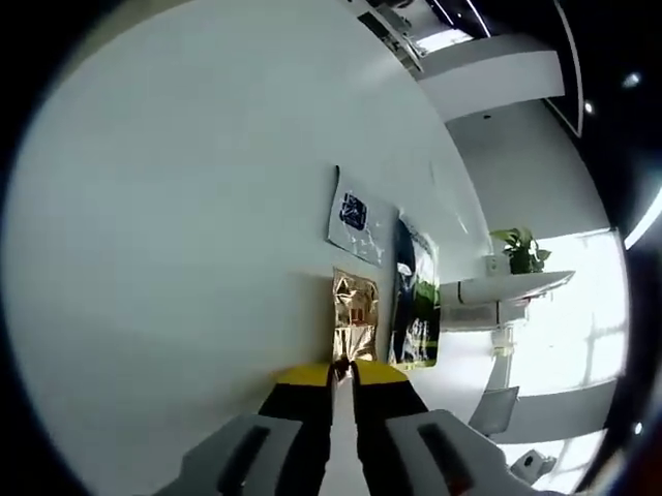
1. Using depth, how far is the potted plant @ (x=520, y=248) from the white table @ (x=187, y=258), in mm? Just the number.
1188
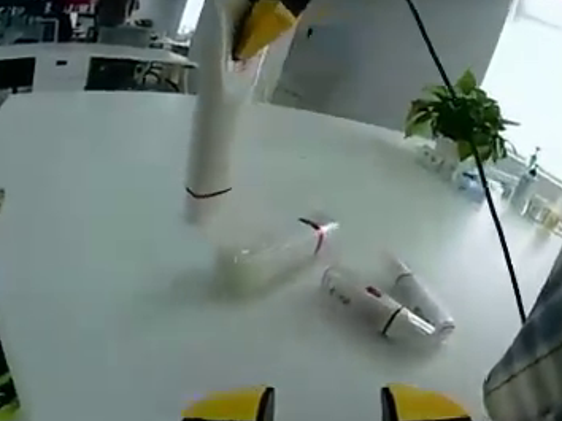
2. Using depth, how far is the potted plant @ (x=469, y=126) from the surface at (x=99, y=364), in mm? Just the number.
1154
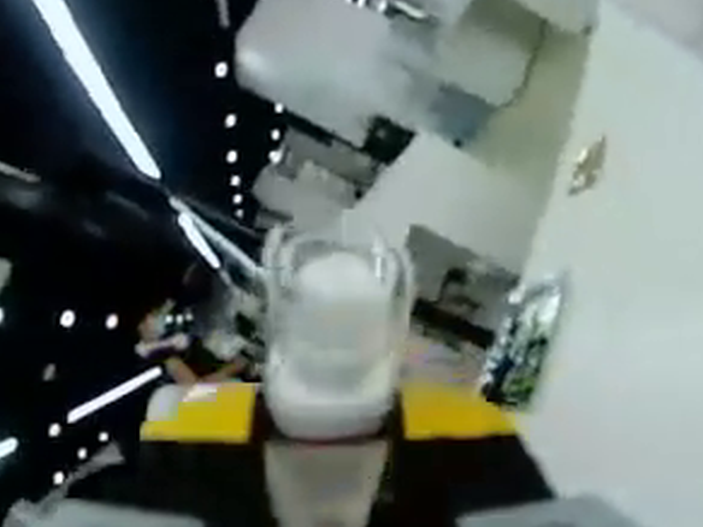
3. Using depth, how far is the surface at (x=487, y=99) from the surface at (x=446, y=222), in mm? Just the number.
2081
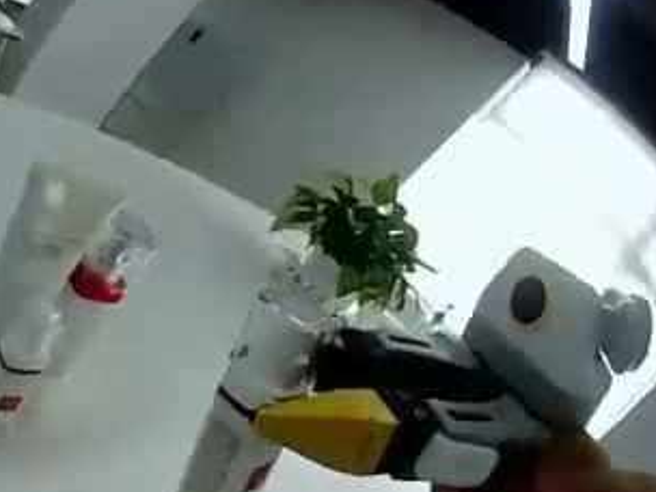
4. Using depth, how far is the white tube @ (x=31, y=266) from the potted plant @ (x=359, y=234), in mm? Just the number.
893
